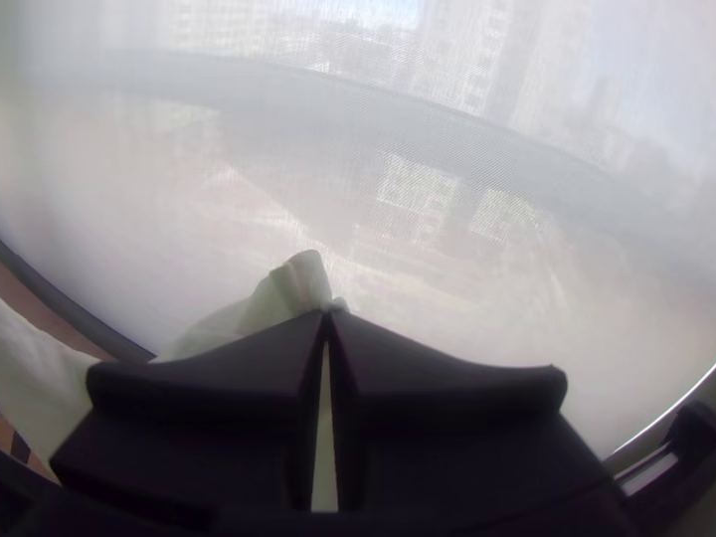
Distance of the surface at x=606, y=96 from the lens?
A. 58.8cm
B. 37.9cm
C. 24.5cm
C
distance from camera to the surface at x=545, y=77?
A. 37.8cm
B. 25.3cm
B
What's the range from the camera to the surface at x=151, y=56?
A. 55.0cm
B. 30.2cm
B
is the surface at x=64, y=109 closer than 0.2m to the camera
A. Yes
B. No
B
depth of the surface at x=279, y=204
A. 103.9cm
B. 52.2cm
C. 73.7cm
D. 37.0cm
D
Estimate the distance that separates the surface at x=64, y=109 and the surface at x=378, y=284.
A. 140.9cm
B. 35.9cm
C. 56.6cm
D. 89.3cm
C
